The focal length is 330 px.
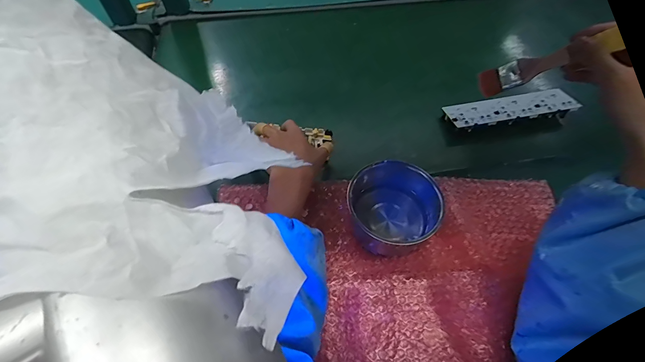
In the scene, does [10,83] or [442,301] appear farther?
[442,301]

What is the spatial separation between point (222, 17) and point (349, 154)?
0.453 meters

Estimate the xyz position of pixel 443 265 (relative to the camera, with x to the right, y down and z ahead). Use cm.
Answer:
(16.3, 11.4, 44.0)

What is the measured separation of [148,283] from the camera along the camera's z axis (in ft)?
0.481

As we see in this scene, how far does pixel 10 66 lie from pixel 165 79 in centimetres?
8.0

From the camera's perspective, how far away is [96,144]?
175mm

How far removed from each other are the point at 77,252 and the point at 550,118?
2.305ft

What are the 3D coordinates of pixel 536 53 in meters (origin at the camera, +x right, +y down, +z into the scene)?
(0.624, -0.374, 0.954)

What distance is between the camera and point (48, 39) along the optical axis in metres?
0.202

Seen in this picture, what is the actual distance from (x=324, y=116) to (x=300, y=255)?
1.287ft

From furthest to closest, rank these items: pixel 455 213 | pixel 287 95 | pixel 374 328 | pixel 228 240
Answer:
pixel 287 95, pixel 455 213, pixel 374 328, pixel 228 240

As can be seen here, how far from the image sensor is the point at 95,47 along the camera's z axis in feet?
0.708

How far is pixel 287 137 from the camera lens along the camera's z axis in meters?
0.477

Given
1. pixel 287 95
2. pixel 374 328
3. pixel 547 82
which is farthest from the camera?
pixel 287 95

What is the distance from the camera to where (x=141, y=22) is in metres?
0.755

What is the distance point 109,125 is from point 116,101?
22 millimetres

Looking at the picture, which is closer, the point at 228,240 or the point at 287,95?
the point at 228,240

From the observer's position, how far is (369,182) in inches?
18.40

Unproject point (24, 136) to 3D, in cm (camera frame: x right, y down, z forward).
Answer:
(-15.2, -2.3, 16.6)

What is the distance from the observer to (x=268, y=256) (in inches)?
6.27

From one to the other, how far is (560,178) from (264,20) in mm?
690

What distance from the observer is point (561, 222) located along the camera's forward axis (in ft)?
1.165
